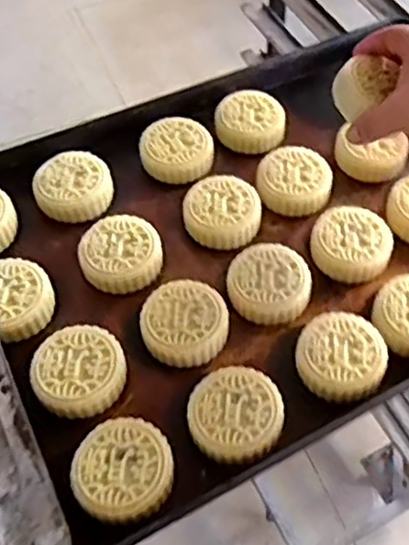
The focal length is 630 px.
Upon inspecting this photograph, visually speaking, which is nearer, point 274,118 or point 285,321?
point 285,321

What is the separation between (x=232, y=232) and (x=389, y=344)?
174 mm

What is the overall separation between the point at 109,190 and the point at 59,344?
0.179 metres

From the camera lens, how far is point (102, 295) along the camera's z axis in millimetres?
565

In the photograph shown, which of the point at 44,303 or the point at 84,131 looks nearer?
the point at 44,303

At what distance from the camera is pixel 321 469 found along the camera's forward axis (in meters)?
1.363

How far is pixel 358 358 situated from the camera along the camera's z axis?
48.6 cm

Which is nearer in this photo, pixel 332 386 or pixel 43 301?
pixel 332 386

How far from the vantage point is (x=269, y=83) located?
28.37 inches

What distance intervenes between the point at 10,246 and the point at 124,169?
13.2 centimetres

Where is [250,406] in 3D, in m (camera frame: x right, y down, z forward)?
(0.035, 0.100, 0.464)

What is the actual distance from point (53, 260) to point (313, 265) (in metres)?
0.236

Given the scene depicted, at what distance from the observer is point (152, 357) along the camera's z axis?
1.708 ft

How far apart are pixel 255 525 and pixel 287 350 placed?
92.6 cm

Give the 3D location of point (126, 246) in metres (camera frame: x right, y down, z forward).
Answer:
(-0.068, -0.022, 0.567)

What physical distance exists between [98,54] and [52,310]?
1868 mm

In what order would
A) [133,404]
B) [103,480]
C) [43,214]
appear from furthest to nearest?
[43,214], [133,404], [103,480]

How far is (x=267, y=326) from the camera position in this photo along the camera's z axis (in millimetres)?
540

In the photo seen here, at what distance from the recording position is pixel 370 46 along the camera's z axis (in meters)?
0.524

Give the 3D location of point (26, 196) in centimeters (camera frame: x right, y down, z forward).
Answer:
(-16.8, -7.1, 62.3)

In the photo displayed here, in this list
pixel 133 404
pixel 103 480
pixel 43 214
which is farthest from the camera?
pixel 43 214

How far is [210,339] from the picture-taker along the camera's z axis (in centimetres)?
51.2

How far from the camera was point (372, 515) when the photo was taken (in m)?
1.201
